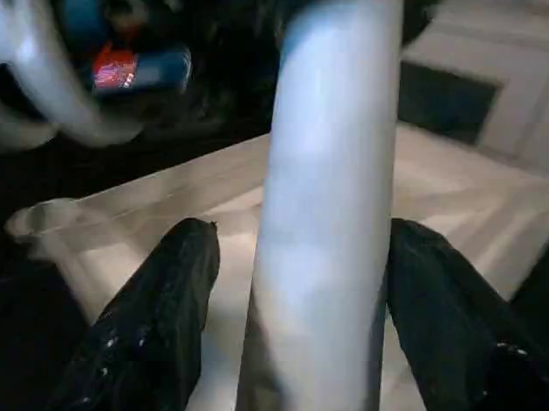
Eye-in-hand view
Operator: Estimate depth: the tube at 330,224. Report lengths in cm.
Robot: Approx. 8.2 cm
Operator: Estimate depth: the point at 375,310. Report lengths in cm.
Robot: Approx. 8.4 cm
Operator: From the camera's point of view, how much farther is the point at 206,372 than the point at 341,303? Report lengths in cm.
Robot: Approx. 13.9 cm
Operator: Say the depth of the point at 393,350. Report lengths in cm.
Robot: Approx. 24.1 cm
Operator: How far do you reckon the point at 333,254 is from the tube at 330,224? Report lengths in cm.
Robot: Approx. 0.7 cm
